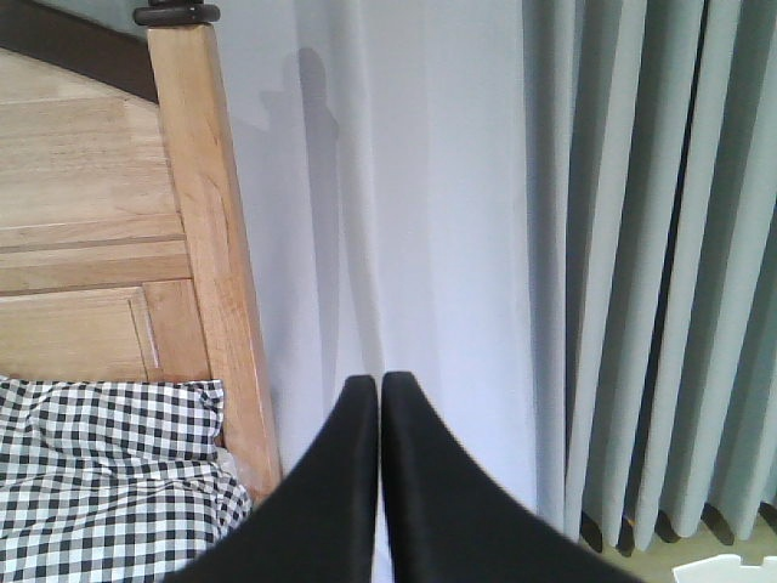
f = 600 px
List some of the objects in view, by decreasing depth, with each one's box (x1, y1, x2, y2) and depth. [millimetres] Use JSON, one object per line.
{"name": "white curtain", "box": [217, 0, 575, 526], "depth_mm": 791}
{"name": "wooden bed frame", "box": [0, 0, 280, 500], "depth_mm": 741}
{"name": "black and white checkered cloth", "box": [0, 379, 250, 583], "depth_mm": 696}

